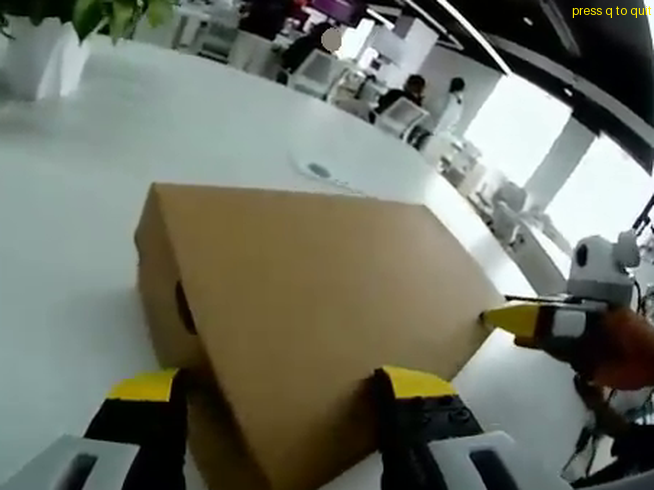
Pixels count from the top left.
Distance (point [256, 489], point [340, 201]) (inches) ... 7.0
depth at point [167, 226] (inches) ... 4.9
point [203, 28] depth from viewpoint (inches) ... 86.3
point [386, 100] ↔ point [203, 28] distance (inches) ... 79.8
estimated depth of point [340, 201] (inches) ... 8.3
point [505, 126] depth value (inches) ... 181.3
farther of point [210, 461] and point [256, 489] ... point [210, 461]
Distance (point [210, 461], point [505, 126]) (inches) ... 237.7
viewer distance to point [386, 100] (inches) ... 118.5
